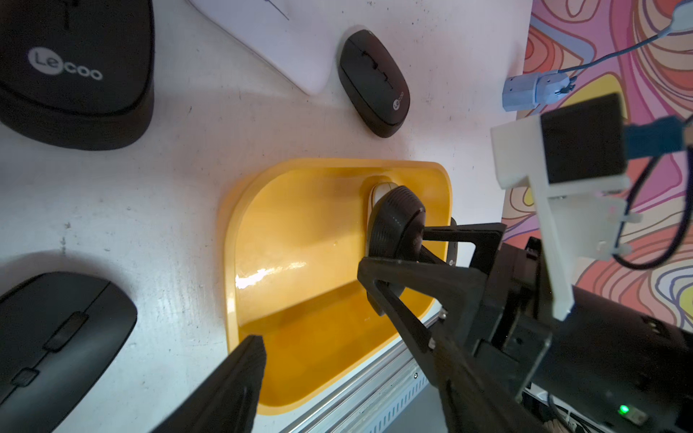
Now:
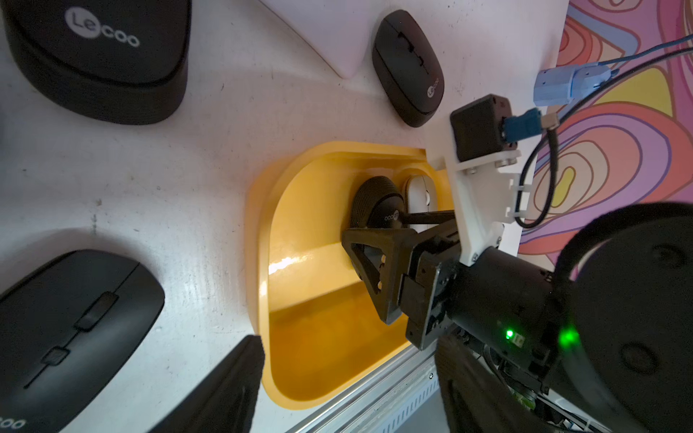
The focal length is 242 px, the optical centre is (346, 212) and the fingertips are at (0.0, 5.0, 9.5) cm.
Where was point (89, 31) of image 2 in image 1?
[52, 68]
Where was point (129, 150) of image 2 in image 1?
[97, 174]
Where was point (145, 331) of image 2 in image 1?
[117, 348]
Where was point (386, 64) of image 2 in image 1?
[351, 80]
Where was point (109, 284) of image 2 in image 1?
[79, 304]
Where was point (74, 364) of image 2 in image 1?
[44, 384]
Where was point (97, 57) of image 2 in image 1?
[61, 92]
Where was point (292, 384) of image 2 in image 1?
[271, 390]
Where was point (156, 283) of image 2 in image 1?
[128, 300]
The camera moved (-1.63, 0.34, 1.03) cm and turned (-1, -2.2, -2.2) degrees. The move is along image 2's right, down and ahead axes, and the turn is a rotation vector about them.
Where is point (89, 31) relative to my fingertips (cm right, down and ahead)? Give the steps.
Same point in image 1: (52, 68)
Lens distortion: small
With the camera's turn undone = (52, 68) rotated by (1, 2.2, 2.2) degrees = (77, 58)
Parallax in y = 58 - 31 = 27 px
Pixels from centre = 58 - 212 = -154 px
Depth = (focal length × move down - pixels from centre × move ahead) / parallax = (242 × 0.34 - (-154) × 1.03) / 27 = (82.28 - (-158.62)) / 27 = 240.9 / 27 = 8.9 cm
Right of the camera ≈ -9.5 cm
Down from the camera ≈ -6.3 cm
From the fingertips = (right, down, depth) - fingertips = (-9.5, -6.3, 8.9) - (0.0, 5.0, 9.5) = (-9.5, -11.3, -0.6) cm
If I closed now, would that point be between the fingertips? no
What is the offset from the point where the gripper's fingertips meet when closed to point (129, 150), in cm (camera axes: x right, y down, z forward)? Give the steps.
Same point in image 1: (97, 174)
Lens distortion: small
With the camera's turn undone = (97, 174) rotated by (1, 2.2, 2.2) degrees = (116, 162)
Parallax in x = 116 - 129 = -13 px
Pixels from centre = 116 - 346 = -230 px
Depth = (focal length × move right - pixels from centre × move ahead) / parallax = (242 × (-1.63) - (-230) × 1.03) / (-13) = (-394.46 - (-236.9)) / (-13) = -157.56 / (-13) = 12.1 cm
Right of the camera ≈ -10.9 cm
Down from the camera ≈ -2.9 cm
From the fingertips = (right, down, depth) - fingertips = (-10.9, -2.9, 12.1) - (0.0, 5.0, 9.5) = (-10.9, -7.9, 2.6) cm
If I closed now, would that point be between the fingertips? no
